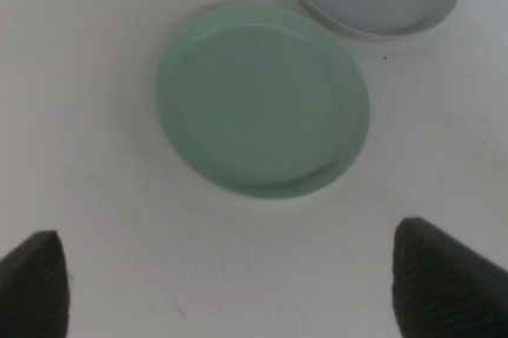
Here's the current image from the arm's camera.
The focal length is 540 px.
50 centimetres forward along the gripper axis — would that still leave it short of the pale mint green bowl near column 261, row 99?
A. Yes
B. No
B
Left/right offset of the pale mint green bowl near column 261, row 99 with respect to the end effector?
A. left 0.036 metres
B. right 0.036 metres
B
